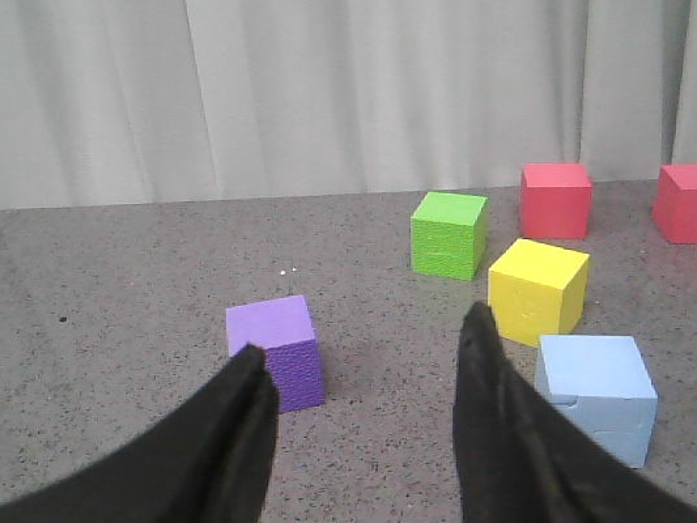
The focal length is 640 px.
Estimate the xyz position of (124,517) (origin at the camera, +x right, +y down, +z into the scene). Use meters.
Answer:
(-0.023, 0.026, 0.067)

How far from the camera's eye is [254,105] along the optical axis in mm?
745

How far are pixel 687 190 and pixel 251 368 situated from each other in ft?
1.970

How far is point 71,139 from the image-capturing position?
0.784 metres

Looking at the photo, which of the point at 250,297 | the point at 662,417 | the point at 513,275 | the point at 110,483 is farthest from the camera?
the point at 250,297

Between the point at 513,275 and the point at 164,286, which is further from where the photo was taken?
the point at 164,286

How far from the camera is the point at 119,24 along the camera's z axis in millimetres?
715

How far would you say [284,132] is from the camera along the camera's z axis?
76.0cm

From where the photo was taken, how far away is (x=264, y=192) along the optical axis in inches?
31.49

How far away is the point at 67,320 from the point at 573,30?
593 millimetres

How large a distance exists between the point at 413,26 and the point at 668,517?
2.256 feet

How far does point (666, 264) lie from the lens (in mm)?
595

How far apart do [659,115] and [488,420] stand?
72.4 cm

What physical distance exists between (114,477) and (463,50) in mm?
693

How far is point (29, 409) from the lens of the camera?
500 millimetres

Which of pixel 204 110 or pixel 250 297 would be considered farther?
pixel 204 110

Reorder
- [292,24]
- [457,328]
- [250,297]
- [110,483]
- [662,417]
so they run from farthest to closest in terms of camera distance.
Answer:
[292,24] → [250,297] → [457,328] → [662,417] → [110,483]

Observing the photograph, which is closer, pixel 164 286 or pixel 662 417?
pixel 662 417

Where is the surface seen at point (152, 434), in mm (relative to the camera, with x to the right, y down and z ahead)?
(-26, 23, 86)

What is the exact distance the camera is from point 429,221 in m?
0.586

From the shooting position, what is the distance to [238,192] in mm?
801

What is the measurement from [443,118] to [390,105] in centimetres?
6.4

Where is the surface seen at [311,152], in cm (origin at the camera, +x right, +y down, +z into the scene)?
(-4.4, -13.1, 77.1)
